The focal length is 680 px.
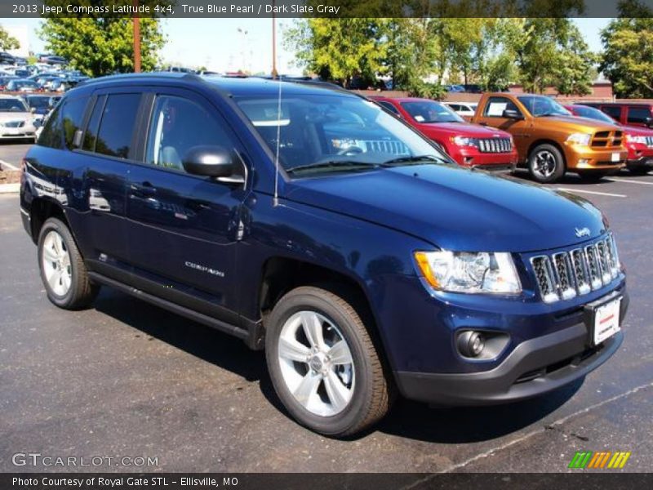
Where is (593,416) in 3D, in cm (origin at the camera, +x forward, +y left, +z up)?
(374, -147, -94)

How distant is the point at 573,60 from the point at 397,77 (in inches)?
525

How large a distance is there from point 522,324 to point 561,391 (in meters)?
1.31

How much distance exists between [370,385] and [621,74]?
48100 millimetres

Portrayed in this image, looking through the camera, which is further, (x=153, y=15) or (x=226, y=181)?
(x=153, y=15)

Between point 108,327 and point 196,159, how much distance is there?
2077 mm

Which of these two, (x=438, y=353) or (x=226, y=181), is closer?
(x=438, y=353)

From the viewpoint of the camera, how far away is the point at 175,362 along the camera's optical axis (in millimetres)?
4504

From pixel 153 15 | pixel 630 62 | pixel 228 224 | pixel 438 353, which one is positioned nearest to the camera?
pixel 438 353

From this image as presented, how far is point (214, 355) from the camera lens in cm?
464

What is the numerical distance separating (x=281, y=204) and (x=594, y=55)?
5145 cm

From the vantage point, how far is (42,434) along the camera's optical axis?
11.5 ft

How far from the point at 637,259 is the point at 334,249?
5.27 metres

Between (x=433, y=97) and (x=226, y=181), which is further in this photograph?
(x=433, y=97)

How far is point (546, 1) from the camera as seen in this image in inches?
1725

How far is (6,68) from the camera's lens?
5909 centimetres

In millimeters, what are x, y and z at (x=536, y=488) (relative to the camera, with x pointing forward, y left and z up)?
(3027, -934, -1083)

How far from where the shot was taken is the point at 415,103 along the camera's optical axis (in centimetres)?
1399

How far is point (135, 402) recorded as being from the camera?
3.89 metres

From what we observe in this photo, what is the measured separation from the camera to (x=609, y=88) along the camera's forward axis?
53188mm

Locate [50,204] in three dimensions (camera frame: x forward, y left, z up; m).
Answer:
(5.59, 2.27, 0.33)

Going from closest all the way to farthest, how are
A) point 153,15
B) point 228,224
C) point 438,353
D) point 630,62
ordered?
1. point 438,353
2. point 228,224
3. point 153,15
4. point 630,62

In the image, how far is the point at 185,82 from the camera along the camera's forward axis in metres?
4.31
